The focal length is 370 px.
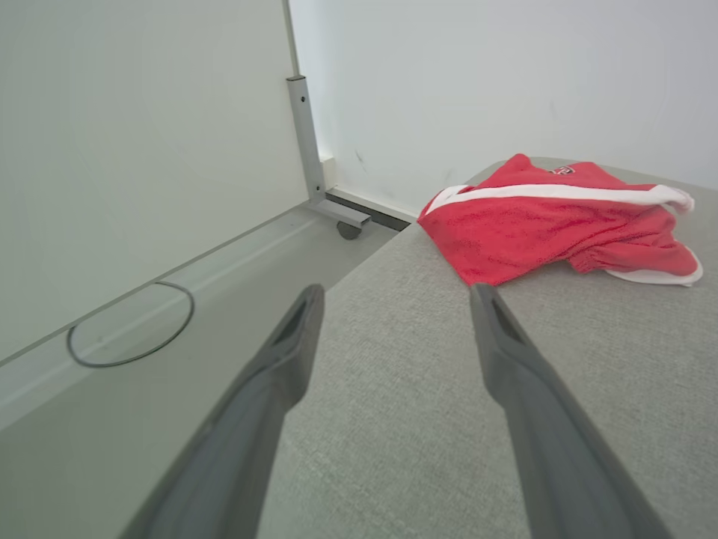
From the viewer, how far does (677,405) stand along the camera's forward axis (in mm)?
173

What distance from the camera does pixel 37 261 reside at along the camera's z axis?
556 mm

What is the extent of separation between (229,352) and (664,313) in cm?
66.2

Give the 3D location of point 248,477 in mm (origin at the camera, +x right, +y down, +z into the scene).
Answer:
(-20, 37, 64)

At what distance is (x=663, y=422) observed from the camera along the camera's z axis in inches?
6.66

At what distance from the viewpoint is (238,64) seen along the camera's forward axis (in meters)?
0.710

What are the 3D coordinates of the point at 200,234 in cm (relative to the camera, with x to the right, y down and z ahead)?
(-31.8, -6.9, 76.2)

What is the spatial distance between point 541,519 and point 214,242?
81.2cm

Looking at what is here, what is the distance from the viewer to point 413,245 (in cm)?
33.4

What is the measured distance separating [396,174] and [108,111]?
545 mm

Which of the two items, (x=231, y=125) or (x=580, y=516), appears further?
(x=231, y=125)

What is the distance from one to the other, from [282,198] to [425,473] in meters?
0.808

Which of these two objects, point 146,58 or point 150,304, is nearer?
point 146,58

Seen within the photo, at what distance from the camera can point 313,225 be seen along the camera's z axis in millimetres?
1133

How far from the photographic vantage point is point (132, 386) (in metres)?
0.640

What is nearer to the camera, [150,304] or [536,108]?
[536,108]

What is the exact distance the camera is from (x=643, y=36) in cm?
46.5

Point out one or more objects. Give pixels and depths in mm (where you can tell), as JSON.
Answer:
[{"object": "dark cable", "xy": [130, 332]}, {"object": "garment", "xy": [556, 221], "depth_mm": 247}]
